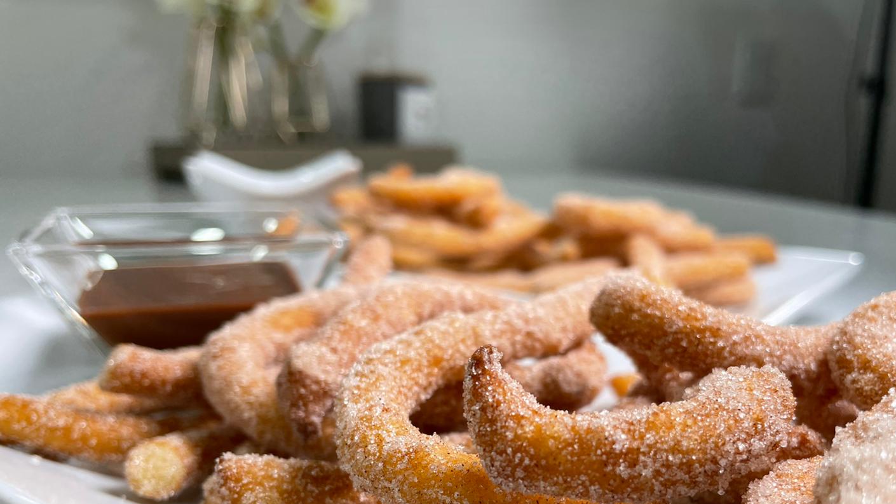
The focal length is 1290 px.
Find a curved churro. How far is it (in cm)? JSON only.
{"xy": [452, 469], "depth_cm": 26.6}
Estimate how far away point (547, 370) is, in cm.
32.1
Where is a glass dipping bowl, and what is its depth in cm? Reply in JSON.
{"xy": [172, 264], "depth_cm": 38.4}
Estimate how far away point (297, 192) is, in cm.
57.4
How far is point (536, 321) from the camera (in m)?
0.316
